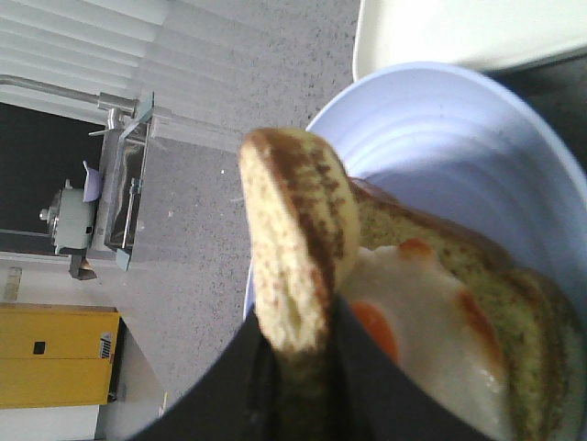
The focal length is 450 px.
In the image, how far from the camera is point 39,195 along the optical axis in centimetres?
180.1

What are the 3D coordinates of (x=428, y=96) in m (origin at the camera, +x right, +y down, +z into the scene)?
(0.056, -0.045, 0.183)

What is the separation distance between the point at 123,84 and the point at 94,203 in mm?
614

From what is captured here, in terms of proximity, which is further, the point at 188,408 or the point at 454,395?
the point at 454,395

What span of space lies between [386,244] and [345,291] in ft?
0.127

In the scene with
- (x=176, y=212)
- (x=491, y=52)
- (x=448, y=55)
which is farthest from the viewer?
(x=176, y=212)

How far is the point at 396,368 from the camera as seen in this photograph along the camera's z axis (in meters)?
0.081

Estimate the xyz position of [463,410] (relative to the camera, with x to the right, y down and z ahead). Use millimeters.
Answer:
(49, 57, 130)

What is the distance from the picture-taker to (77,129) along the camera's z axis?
1.844m

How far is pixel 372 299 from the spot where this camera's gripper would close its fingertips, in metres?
0.044

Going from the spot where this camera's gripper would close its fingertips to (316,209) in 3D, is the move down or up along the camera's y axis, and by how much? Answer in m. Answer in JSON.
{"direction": "up", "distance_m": 0.032}

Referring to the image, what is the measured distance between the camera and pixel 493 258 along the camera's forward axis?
0.491 ft

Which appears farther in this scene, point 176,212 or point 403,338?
point 176,212

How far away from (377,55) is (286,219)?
0.182 m

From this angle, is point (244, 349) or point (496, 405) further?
point (496, 405)

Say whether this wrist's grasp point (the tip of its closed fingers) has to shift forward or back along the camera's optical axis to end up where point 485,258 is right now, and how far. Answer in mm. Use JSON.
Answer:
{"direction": "forward", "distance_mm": 32}

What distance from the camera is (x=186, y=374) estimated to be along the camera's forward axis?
458 mm

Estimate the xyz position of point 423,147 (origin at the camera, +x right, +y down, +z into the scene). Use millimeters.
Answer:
(59, -28, 202)

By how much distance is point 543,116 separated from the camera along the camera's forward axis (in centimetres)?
16.1

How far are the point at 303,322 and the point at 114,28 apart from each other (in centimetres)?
110.6

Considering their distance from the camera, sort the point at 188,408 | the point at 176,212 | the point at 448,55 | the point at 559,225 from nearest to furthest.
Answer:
the point at 188,408 < the point at 559,225 < the point at 448,55 < the point at 176,212

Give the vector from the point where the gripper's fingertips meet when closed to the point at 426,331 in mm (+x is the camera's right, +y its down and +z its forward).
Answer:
(40, 6, 26)

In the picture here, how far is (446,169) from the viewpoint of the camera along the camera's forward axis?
0.644 feet

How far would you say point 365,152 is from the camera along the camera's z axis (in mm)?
231

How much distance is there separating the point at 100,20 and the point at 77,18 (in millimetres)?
50

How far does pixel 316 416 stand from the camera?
8.7 centimetres

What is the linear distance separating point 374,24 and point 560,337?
0.184 meters
